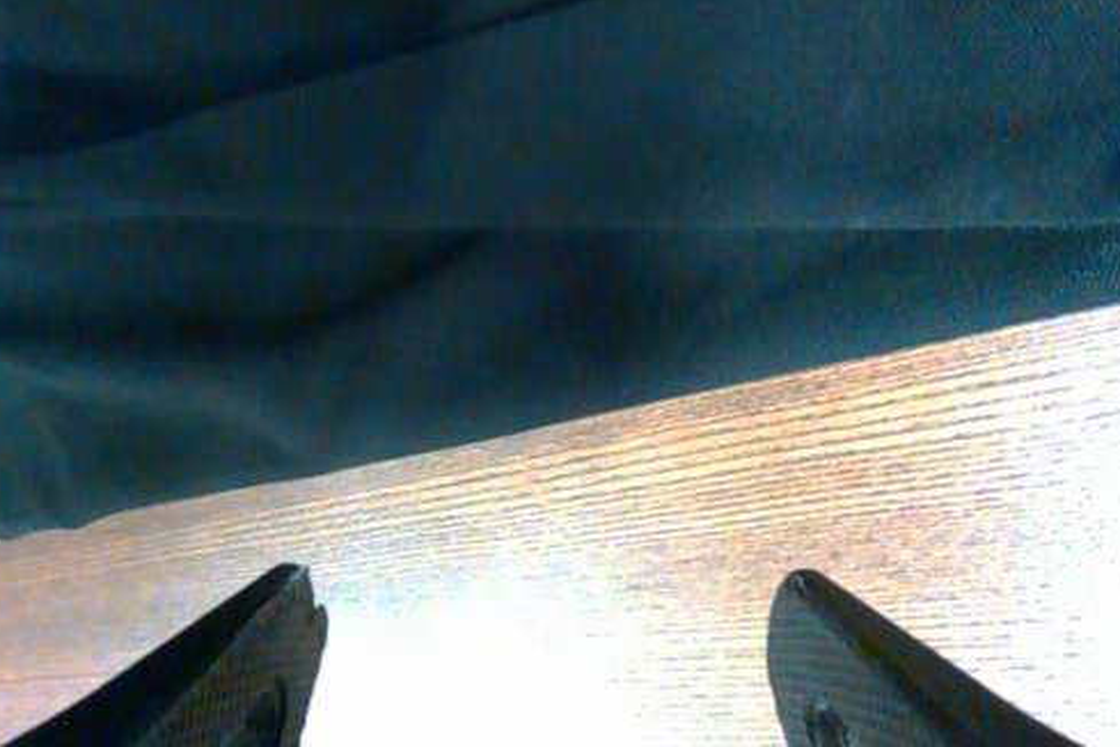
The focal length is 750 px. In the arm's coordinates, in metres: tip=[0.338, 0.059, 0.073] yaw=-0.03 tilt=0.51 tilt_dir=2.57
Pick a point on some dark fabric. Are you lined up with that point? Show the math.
Dark fabric: at (308, 198)
Spot straight below the gripper: (701, 429)
Gap right in the picture ~ -0.106 m
Gap up in the picture ~ 0.051 m
Picture right, in the arm's axes = (cos(yaw), sin(yaw)) = (cos(-0.03), sin(-0.03)) = (1.000, -0.030)
Picture up, in the arm's axes = (-sin(yaw), cos(yaw)) = (0.030, 1.000)
Move = gap right * picture right + gap up * picture up = -0.106 * (1.000, -0.030) + 0.051 * (0.030, 1.000) = (-0.104, 0.054) m
Goal = tip + move = (0.338, 0.059) + (-0.104, 0.054) = (0.234, 0.113) m
Length of the move = sqrt((-0.104)**2 + 0.054**2) = 0.117 m
Lined up (within 0.02 m)? 0.117 >= 0.02, so no
